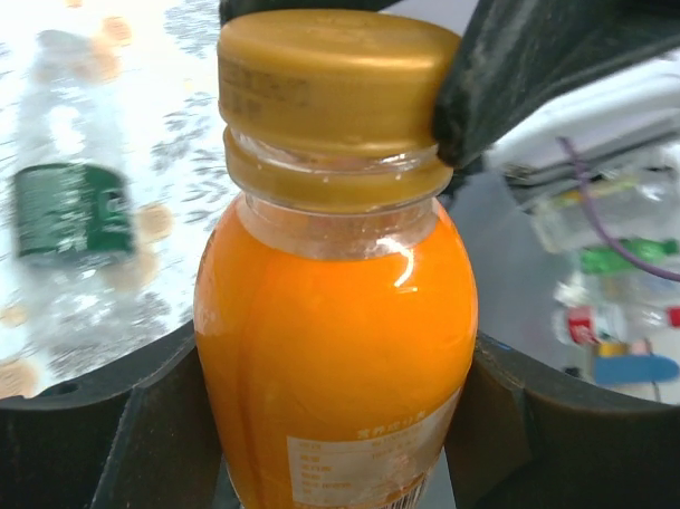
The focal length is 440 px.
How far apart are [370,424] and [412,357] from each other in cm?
1.4

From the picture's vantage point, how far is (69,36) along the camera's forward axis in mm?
342

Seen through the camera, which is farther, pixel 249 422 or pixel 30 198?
pixel 30 198

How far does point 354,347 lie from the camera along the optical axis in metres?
0.07

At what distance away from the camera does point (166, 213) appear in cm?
35.6

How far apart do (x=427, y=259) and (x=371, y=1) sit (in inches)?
2.18

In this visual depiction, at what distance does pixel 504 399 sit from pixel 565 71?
0.06 meters

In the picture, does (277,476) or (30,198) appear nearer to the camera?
(277,476)

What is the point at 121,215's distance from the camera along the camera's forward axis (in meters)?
0.28

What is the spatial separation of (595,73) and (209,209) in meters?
0.34

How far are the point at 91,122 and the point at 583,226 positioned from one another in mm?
724

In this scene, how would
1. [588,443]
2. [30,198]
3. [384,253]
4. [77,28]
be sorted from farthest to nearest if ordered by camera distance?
[77,28] → [30,198] → [384,253] → [588,443]

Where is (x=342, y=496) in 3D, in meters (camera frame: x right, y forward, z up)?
(0.000, 0.090, -0.050)

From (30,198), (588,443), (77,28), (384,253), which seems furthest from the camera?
(77,28)

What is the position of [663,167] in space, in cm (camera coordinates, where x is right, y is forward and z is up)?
(48.7, 65.5, 13.0)

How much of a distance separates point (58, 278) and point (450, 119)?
0.32 meters

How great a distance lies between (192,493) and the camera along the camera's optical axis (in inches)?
3.73

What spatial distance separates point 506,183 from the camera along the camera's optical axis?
2.466 feet

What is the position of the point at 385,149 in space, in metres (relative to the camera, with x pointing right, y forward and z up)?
(0.006, 0.061, 0.015)

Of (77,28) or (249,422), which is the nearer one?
(249,422)

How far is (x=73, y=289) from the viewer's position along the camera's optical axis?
298 mm

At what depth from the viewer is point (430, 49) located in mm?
61

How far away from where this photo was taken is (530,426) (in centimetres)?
7.0
